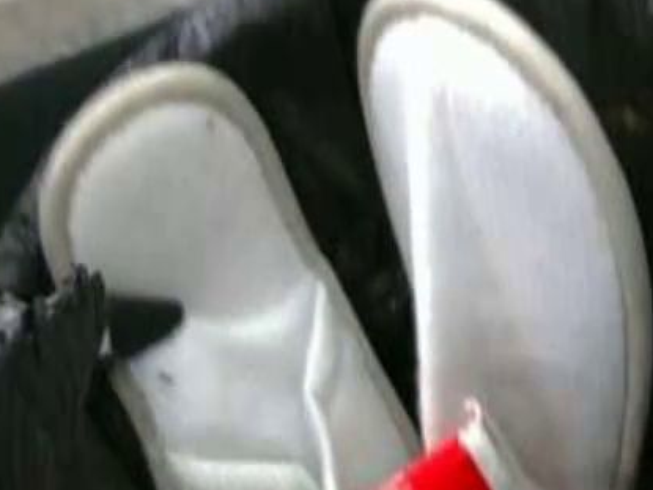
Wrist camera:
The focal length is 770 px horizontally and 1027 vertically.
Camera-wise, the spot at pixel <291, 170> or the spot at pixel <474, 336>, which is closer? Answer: The spot at pixel <474, 336>
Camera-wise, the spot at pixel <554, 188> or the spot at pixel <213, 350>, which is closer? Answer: The spot at pixel <554, 188>
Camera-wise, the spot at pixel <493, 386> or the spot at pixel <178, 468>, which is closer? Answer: The spot at pixel <493, 386>
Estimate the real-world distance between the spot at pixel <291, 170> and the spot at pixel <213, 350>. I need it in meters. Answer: Approx. 0.058 m
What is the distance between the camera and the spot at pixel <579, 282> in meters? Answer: Approx. 0.209 m
